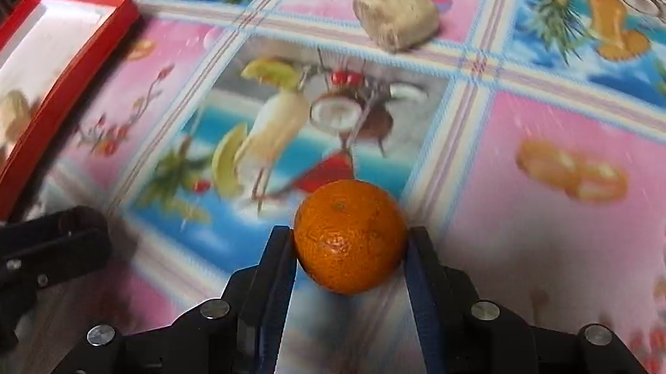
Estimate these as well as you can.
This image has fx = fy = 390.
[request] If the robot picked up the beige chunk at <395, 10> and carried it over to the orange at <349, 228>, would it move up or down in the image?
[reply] Down
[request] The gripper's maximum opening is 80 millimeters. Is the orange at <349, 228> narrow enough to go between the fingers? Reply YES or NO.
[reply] YES
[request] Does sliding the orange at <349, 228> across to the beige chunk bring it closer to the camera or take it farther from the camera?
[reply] Farther
